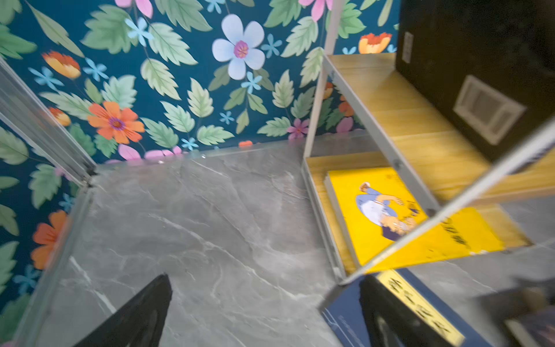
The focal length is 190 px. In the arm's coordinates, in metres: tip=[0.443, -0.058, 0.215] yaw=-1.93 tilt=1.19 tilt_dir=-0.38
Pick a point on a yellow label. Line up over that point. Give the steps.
Yellow label: at (390, 277)
Spot straight below the gripper: (260, 329)
Gap right in the image ≈ 0.177 m
Gap up in the image ≈ 0.053 m
Image right, in the arm's axes = (cos(yaw), sin(yaw)) = (cos(-1.93), sin(-1.93)) = (-0.352, -0.936)
Image up, in the arm's axes = (-sin(yaw), cos(yaw)) = (0.936, -0.352)
Move = gap right × image right + gap up × image up = 0.177 × (-0.352, -0.936) + 0.053 × (0.936, -0.352) = (-0.013, -0.184) m
New position = tip + move = (0.443, -0.058) + (-0.013, -0.184) = (0.430, -0.242) m
Distance to move = √((-0.013)² + (-0.184)²) = 0.184 m
Lined up before moving (within 0.02 m)? 0.184 ≥ 0.02, so no
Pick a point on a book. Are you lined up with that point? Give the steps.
Book: at (378, 211)
Spot straight below the gripper: (260, 329)
Gap right in the image ≈ 0.173 m
Gap up in the image ≈ 0.129 m
Image right, in the arm's axes = (cos(yaw), sin(yaw)) = (cos(-1.93), sin(-1.93)) = (-0.352, -0.936)
Image up, in the arm's axes = (-sin(yaw), cos(yaw)) = (0.936, -0.352)
Move = gap right × image right + gap up × image up = 0.173 × (-0.352, -0.936) + 0.129 × (0.936, -0.352) = (0.060, -0.207) m
New position = tip + move = (0.443, -0.058) + (0.060, -0.207) = (0.503, -0.265) m
Distance to move = √(0.060² + (-0.207)²) = 0.216 m
Lined up (within 0.02 m)? 0.216 ≥ 0.02, so no
